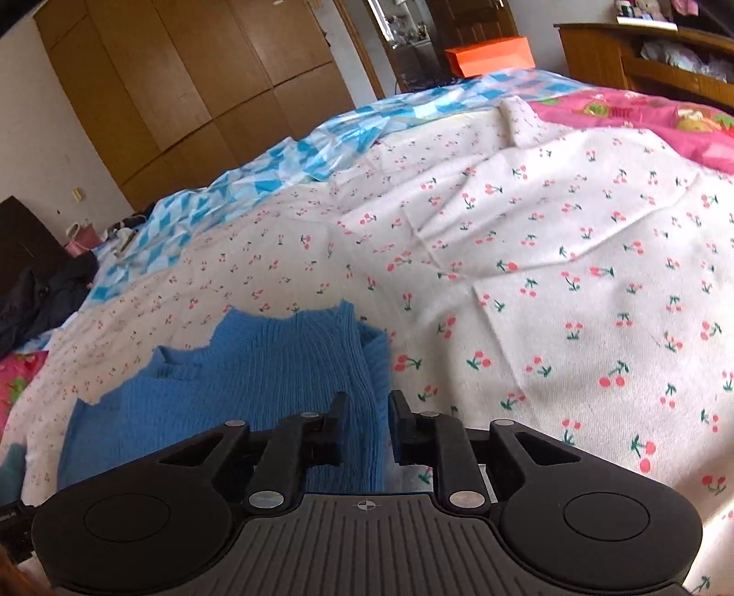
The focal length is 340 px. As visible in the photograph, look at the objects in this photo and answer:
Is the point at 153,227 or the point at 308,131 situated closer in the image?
the point at 153,227

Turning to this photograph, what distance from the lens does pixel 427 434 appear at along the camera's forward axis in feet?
0.299

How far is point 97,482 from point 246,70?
2.279 m

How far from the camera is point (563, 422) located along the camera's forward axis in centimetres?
13.1

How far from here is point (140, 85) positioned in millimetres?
1429

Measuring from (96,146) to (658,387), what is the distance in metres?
2.756

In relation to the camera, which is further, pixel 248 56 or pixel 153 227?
pixel 248 56

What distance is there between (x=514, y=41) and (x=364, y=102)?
5.277ft

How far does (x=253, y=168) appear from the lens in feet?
2.933

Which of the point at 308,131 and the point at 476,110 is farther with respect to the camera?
the point at 308,131

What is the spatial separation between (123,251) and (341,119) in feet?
2.772

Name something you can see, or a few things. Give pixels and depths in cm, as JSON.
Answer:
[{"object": "orange box", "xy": [491, 55], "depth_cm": 75.4}]

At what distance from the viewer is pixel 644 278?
6.53 inches

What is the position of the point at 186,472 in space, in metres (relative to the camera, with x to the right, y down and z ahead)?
(-0.038, 0.033, 0.060)

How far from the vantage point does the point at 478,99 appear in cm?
59.9

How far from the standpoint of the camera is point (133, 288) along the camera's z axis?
0.550m

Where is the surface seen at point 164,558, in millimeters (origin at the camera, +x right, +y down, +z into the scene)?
(-32, 39, 37)

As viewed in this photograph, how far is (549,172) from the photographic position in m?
0.276
